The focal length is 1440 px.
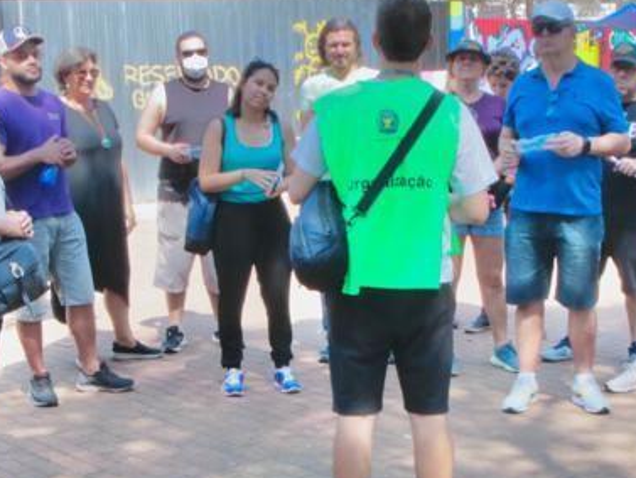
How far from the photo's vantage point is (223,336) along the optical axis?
7.62 metres

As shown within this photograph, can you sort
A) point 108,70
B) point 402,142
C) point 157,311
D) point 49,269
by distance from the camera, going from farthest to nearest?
1. point 108,70
2. point 157,311
3. point 49,269
4. point 402,142

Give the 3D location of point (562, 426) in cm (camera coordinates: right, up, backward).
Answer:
(117, -90, -686)

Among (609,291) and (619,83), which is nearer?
(619,83)

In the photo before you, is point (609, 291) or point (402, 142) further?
point (609, 291)

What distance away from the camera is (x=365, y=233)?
4.73m

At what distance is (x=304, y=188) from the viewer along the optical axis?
4845mm

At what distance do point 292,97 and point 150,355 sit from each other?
10412 mm

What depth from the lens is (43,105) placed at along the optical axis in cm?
748

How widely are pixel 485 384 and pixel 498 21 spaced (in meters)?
23.9

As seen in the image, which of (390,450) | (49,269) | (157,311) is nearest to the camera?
(390,450)

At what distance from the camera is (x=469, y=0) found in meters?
44.8

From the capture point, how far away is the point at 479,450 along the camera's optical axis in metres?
6.49

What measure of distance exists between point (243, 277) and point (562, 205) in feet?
5.87

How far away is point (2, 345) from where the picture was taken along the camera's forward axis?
9.03 m

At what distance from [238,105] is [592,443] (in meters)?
2.60

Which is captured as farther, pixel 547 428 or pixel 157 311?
pixel 157 311

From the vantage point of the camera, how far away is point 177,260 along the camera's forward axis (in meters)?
8.76

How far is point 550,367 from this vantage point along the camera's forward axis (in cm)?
810

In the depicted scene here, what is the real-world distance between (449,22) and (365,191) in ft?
71.3

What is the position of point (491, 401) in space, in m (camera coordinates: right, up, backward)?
(0.89, -0.83, -7.35)

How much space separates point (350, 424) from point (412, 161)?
0.92m

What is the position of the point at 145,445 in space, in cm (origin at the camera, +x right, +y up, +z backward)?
(-80, -96, -675)
